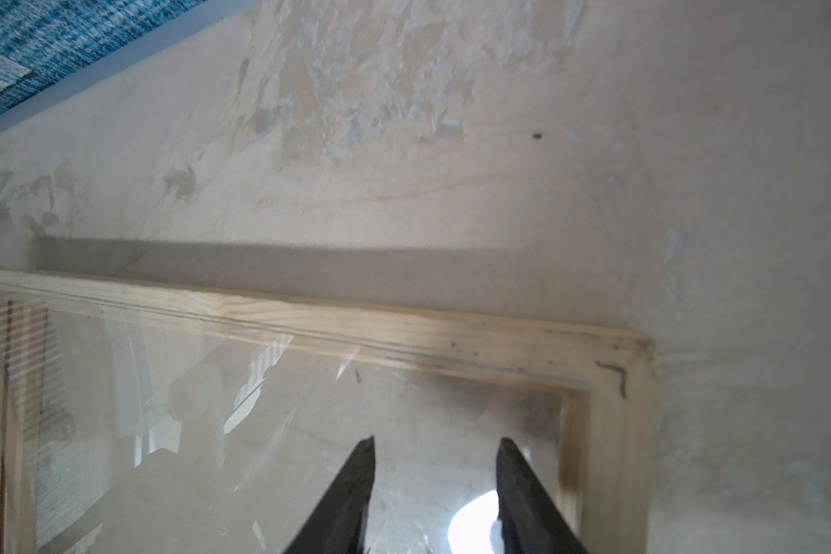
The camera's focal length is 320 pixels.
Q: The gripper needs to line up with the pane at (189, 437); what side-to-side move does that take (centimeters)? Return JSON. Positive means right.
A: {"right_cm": -11.8}
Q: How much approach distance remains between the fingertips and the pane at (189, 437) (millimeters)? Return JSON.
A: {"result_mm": 47}
